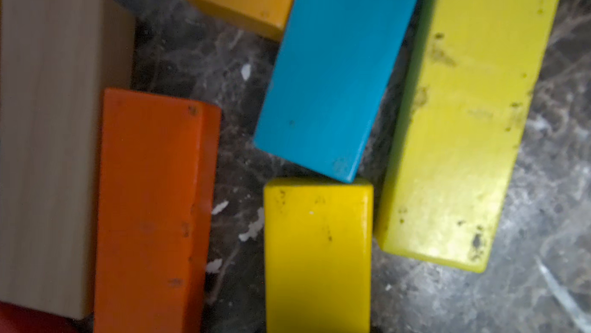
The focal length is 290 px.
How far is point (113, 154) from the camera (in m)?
0.082
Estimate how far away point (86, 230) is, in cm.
8.6
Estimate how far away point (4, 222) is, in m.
0.087
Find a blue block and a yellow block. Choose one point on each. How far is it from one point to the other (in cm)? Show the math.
Blue block: at (347, 52), depth ≈ 7.5 cm
Yellow block: at (318, 249), depth ≈ 7.6 cm
Difference across the image ≈ 4.9 cm
Depth difference = 7.6 − 7.5 = 0.1 cm
Total distance = √(difference across the image² + depth difference²) = √(4.9² + 0.1²) = 4.9 cm
